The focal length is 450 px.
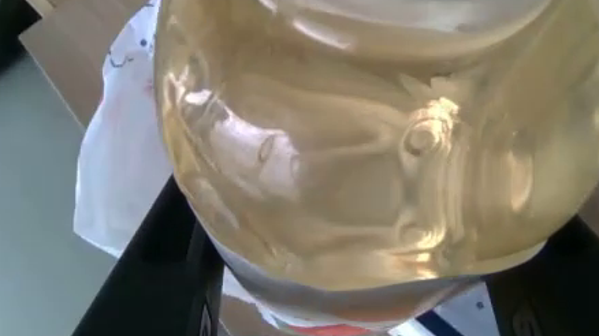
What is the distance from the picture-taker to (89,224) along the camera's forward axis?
324 mm

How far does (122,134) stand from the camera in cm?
33.9

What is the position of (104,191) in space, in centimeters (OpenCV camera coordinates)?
(-14.4, 1.8, 33.4)

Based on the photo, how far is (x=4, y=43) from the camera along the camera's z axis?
1585mm

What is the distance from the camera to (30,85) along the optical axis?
1652 millimetres

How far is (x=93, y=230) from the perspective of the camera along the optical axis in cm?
32.3

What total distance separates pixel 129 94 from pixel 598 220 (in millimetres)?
375

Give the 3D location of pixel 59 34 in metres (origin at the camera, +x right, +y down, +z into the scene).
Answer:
(-0.325, -0.181, 0.600)

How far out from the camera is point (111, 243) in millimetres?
321

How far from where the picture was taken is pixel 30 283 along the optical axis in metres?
1.28

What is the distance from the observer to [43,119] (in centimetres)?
156.2

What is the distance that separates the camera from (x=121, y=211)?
34.1cm

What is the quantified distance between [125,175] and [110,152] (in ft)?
0.08

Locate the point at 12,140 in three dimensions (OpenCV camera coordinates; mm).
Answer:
(-988, -97, 1542)
